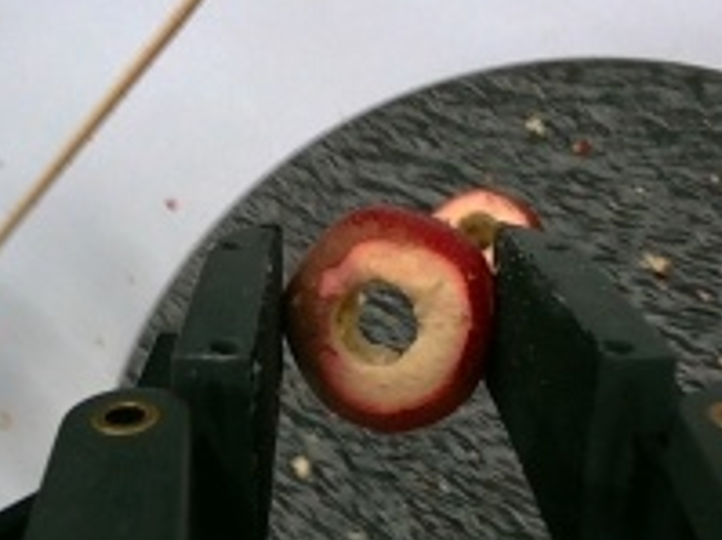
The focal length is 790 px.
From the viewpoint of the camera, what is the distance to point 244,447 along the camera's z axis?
7.2 cm

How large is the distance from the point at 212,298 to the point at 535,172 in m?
0.149

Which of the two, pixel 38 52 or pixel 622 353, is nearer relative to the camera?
pixel 622 353

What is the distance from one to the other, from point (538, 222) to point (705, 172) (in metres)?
0.043

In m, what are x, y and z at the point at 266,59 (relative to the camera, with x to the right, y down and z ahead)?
(-0.038, -0.084, 0.309)

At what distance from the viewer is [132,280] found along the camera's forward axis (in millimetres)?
270

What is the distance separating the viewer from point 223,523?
7.4cm

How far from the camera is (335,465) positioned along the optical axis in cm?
19.7

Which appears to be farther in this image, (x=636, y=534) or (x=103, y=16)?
(x=103, y=16)

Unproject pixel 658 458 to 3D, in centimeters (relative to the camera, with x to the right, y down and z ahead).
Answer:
(2.6, 1.6, 7.1)

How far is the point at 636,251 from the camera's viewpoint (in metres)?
0.196

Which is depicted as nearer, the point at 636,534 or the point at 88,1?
the point at 636,534

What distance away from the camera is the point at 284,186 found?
0.237 meters

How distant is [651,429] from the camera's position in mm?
71

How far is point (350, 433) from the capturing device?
7.89 inches

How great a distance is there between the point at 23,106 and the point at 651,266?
11.50 inches

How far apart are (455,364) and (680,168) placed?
13.7cm

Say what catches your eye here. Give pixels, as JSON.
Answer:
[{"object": "pale wooden skewer", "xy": [92, 128]}, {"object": "cored red fruit ring", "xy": [390, 320]}]
